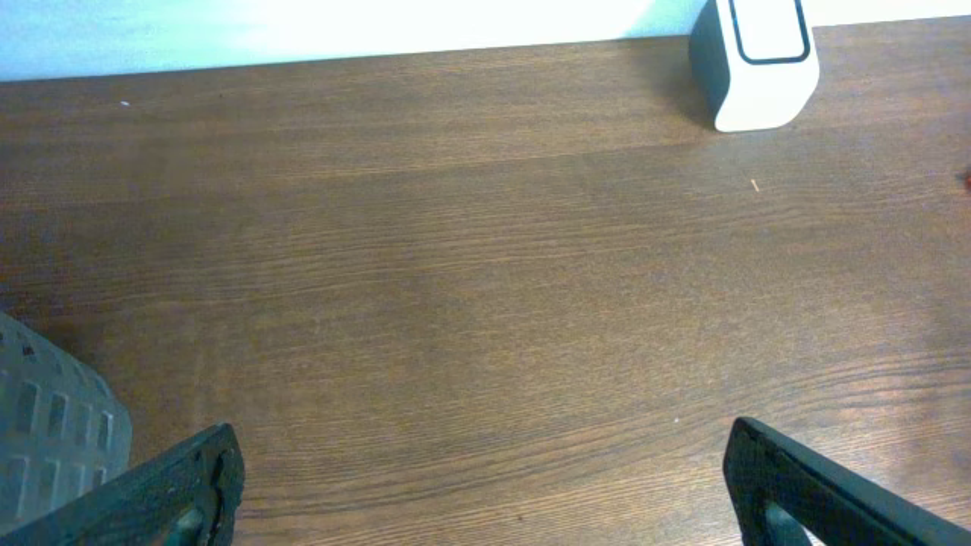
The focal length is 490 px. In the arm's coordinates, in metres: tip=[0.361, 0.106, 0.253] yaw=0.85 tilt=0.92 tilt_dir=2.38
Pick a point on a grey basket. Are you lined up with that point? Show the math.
Grey basket: at (65, 422)
Going straight down, the gripper lands at: (465, 496)
Error right in the image ≈ -0.215 m
Error up in the image ≈ 0.031 m
Image right, in the arm's axes = (cos(yaw), sin(yaw)) = (cos(0.85), sin(0.85)) = (0.660, 0.751)
Image up, in the arm's axes = (-sin(yaw), cos(yaw)) = (-0.751, 0.660)
Move = error right × image right + error up × image up = -0.215 × (0.660, 0.751) + 0.031 × (-0.751, 0.660) = (-0.165, -0.141) m
Target = tip + move = (0.361, 0.106) + (-0.165, -0.141) = (0.196, -0.035) m
Length of the move = √((-0.165)² + (-0.141)²) = 0.217 m
Lined up (within 0.02 m)? 0.217 ≥ 0.02, so no
